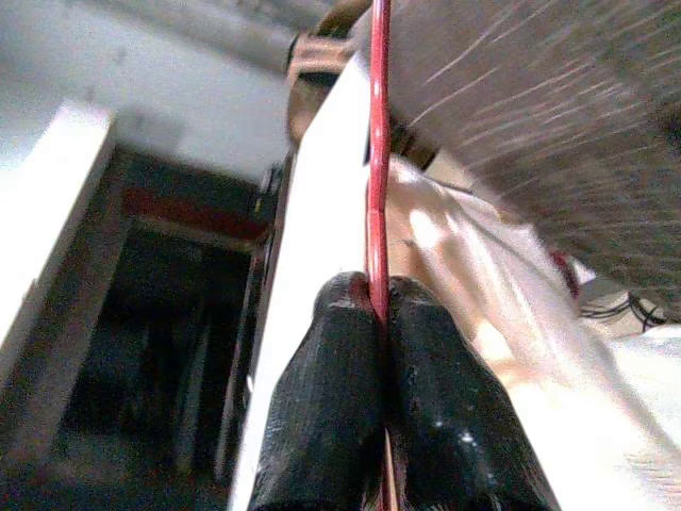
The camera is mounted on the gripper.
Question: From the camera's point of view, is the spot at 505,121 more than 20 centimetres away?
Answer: Yes

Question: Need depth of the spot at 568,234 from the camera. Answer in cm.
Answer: Estimated at 41 centimetres.

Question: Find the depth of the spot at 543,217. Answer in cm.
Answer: Somewhere near 41 centimetres.

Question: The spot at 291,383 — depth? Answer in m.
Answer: Somewhere near 0.06 metres.

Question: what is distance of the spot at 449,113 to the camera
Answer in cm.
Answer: Estimated at 35 centimetres.

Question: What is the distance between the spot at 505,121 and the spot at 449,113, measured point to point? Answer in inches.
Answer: About 2 inches.

